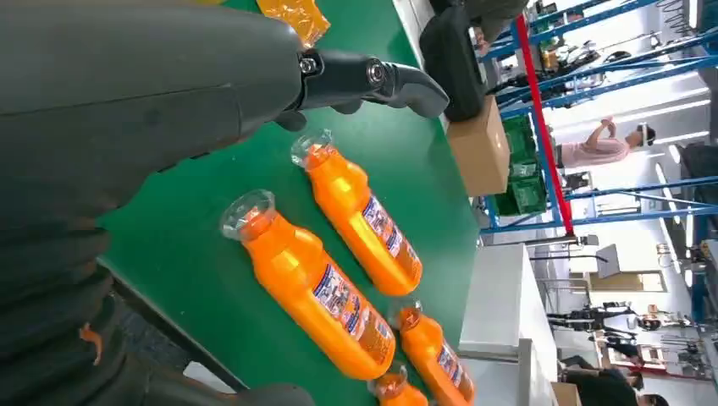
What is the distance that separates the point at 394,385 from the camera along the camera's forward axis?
1.706 feet

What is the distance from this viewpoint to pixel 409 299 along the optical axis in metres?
0.68

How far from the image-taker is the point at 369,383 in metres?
0.53

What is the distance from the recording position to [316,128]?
516mm

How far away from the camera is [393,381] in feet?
1.71
